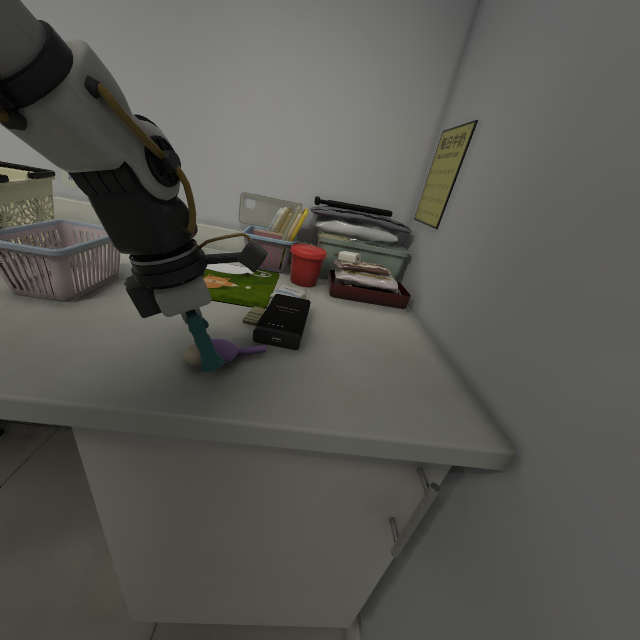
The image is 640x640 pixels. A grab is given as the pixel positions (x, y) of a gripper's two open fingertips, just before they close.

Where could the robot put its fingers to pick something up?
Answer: [[259, 316], [310, 326]]

